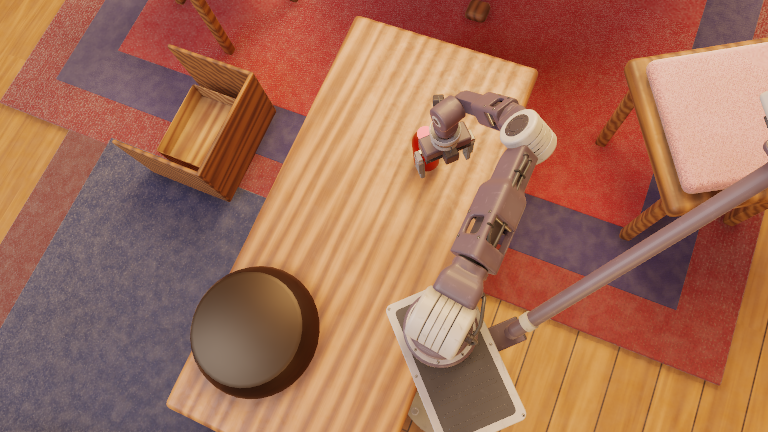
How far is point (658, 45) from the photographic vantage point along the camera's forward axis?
2.08m

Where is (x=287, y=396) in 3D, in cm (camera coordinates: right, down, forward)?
(-25.7, 48.1, 142.6)

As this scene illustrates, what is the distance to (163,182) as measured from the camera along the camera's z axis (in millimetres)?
2121

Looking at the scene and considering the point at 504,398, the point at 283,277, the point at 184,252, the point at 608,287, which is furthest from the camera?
the point at 184,252

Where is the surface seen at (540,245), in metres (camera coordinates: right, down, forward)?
(0.558, 0.105, 1.908)

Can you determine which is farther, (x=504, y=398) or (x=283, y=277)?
(x=283, y=277)

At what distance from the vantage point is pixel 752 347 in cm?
177.4

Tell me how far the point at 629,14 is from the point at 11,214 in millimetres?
2615

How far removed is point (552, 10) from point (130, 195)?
6.054 feet

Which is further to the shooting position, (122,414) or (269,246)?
(122,414)

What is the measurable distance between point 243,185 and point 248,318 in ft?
2.65

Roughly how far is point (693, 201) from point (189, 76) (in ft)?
6.29

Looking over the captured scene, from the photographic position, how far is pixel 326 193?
5.179ft

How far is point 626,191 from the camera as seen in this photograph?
6.325 feet

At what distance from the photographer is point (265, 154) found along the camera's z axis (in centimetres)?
211.3

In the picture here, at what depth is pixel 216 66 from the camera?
76.40 inches

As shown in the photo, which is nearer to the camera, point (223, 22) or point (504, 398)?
point (504, 398)

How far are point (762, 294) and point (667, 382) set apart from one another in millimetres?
452

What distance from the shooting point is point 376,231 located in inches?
60.29

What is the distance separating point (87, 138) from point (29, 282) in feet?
2.01

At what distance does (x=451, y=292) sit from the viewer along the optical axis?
0.77m

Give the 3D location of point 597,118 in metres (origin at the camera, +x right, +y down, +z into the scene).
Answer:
(0.804, -0.367, 2.017)

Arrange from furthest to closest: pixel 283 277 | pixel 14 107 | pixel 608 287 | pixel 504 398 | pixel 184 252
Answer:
pixel 14 107
pixel 184 252
pixel 608 287
pixel 283 277
pixel 504 398
